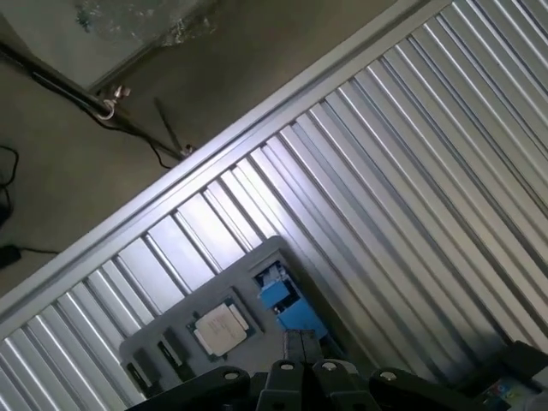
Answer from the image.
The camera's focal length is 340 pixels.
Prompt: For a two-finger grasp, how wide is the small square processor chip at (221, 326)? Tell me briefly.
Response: About 4.9 centimetres.

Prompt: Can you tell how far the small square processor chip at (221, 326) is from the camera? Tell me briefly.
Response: The small square processor chip at (221, 326) sits about 33.0 centimetres away.

